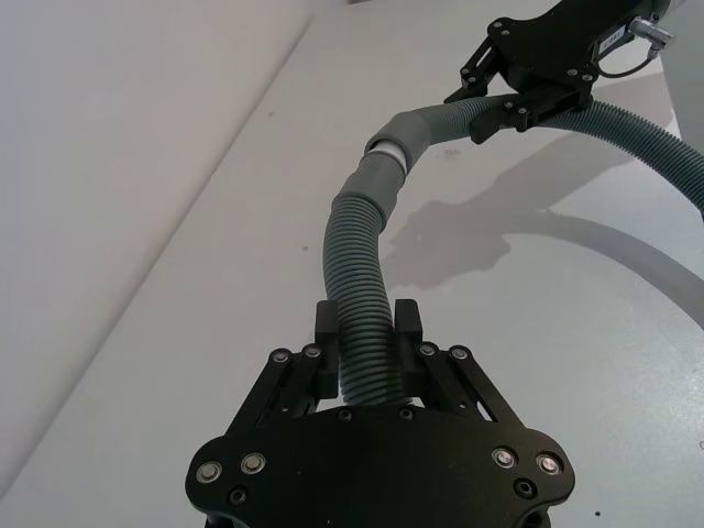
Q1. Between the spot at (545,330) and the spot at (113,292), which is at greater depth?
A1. the spot at (113,292)

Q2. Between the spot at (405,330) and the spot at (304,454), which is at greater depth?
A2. the spot at (405,330)

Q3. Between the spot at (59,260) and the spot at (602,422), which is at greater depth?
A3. the spot at (59,260)

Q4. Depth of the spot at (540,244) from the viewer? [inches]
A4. around 14.2 inches

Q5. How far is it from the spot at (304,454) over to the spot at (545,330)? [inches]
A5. around 10.2 inches

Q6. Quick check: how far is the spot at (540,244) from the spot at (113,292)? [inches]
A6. around 15.0 inches

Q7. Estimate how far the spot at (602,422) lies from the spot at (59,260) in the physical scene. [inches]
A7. around 15.8 inches

